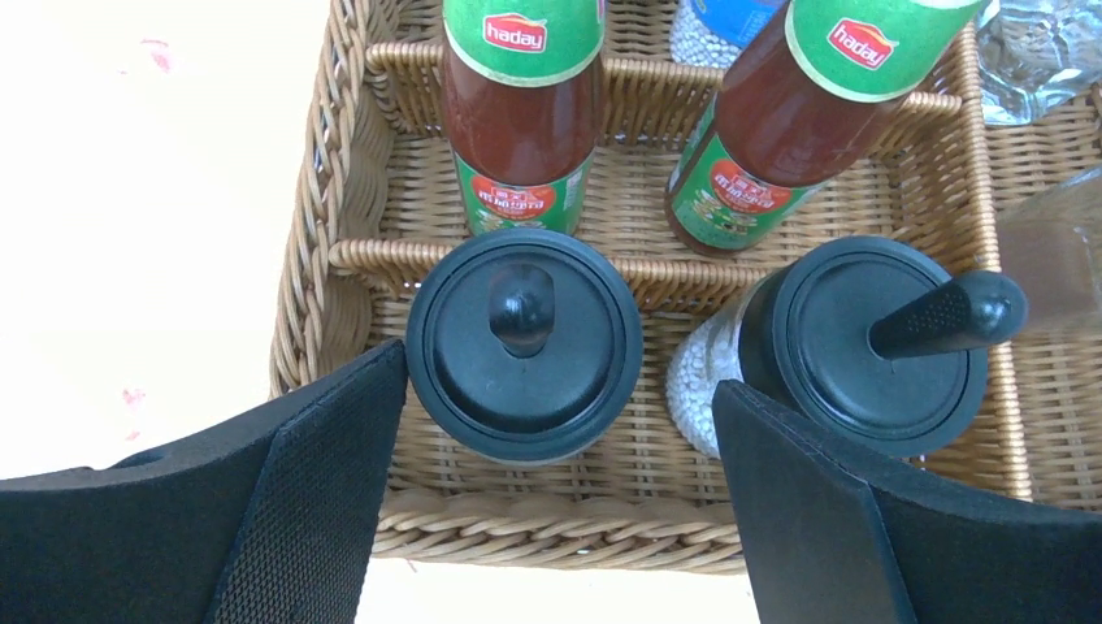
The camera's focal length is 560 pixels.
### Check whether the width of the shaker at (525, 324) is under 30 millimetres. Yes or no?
no

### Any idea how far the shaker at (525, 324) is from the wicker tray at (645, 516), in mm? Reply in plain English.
123 millimetres

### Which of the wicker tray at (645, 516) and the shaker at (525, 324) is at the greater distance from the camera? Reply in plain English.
The wicker tray, I'd say.

